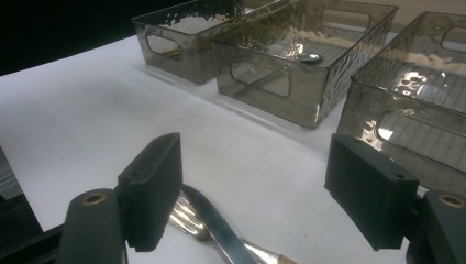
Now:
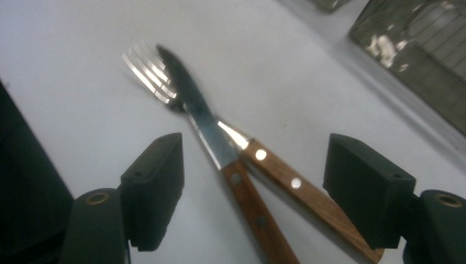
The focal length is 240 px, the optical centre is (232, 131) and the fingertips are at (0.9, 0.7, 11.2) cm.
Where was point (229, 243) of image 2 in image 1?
out of view
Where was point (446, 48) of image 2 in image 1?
[417, 140]
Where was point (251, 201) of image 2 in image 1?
out of view
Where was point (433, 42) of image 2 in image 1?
[404, 137]
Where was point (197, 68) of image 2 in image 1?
[216, 196]
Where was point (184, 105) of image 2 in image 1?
[210, 232]
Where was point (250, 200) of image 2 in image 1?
out of view
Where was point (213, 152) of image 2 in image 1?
out of view
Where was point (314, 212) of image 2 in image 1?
out of view
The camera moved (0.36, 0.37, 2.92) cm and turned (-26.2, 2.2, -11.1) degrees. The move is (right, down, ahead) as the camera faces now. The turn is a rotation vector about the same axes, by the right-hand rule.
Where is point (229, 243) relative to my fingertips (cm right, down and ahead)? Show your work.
Match in image 1: out of view, so can't triangulate
Depth by eye ≈ 14.0 cm
Right of the camera = (x - centre x) * depth / focal length = (229 - 232) * 14.0 / 240 = -0.2 cm
Down from the camera = (y - centre y) * depth / focal length = (243 - 131) * 14.0 / 240 = 6.5 cm
From the fingertips = (right, down, depth) - fingertips = (-0.2, 6.5, 14.0) - (0.9, 0.7, 11.2) = (-1.1, 5.8, 2.8) cm
Is that point where the fingertips would close? no
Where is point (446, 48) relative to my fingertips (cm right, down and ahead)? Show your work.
Match in image 1: (417, 140)
Lens distortion: small
Without the rotation = (417, 140) rotated by (26.2, -2.2, 11.1) degrees = (418, 64)
Shift in x = 418 - 446 = -28 px
Pixels from centre = 418 - 232 = 186 px
Depth = (focal length * move right - pixels from centre * move ahead) / shift = (240 * 0.36 - 186 * 2.92) / (-28) = (86.4 - 543.12) / (-28) = -456.72 / (-28) = 16.3 cm
Right of the camera ≈ 14.7 cm
Down from the camera ≈ -5.7 cm
From the fingertips = (right, down, depth) - fingertips = (14.7, -5.7, 16.3) - (0.9, 0.7, 11.2) = (13.8, -6.4, 5.1) cm
Is that point where the fingertips would close? no
